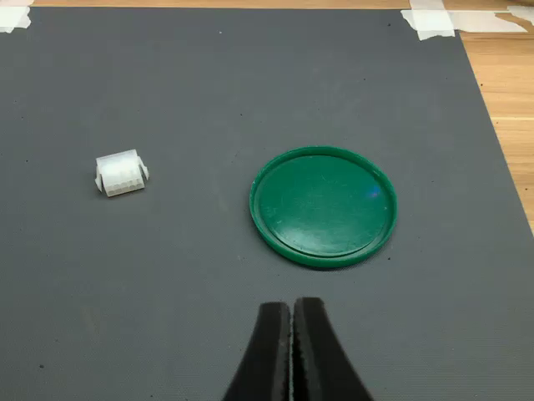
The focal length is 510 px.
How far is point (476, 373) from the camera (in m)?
0.239
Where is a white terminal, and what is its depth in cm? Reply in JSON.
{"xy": [119, 175], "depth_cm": 30.9}
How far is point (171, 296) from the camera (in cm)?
26.9
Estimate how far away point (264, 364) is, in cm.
13.5
